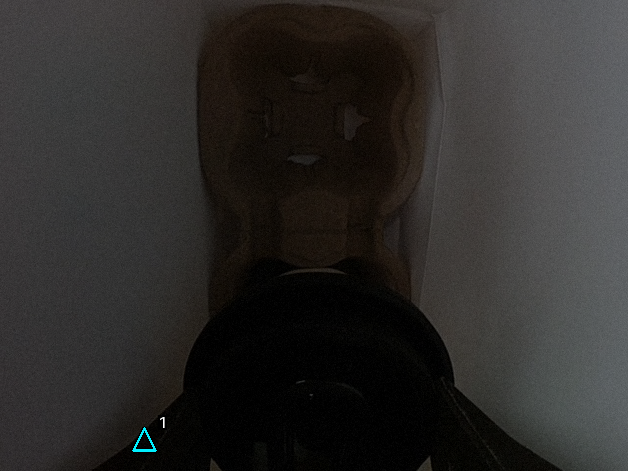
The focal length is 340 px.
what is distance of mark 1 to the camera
62 millimeters

